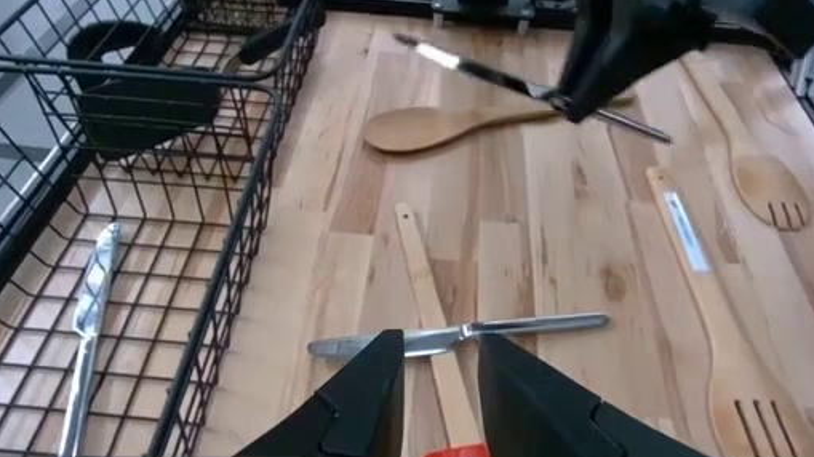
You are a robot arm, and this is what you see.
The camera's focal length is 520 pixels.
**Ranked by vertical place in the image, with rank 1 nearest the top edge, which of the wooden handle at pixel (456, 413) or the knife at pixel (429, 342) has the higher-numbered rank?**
The wooden handle.

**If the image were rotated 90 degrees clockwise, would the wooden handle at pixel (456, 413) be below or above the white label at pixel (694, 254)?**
Above.

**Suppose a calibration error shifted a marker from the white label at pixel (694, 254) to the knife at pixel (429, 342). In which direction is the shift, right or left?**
Left.

